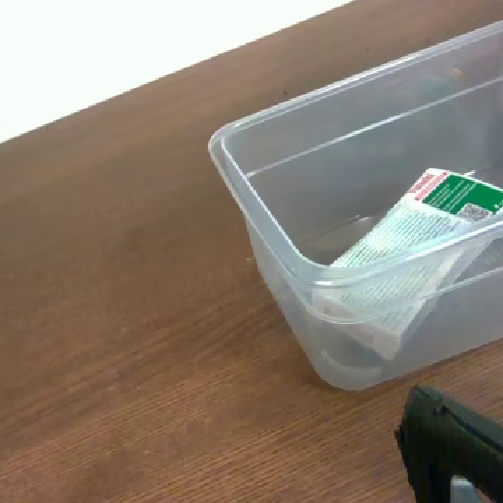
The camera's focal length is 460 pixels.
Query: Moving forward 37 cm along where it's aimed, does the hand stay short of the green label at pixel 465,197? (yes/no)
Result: no
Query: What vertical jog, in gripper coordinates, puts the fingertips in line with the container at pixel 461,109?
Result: The gripper's vertical error to the container at pixel 461,109, expressed in its own frame, is 2.9 cm up.
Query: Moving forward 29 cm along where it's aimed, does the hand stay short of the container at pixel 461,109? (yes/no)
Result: no
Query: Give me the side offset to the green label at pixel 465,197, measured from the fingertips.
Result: For the green label at pixel 465,197: 16.1 cm right.
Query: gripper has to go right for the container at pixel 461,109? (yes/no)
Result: yes
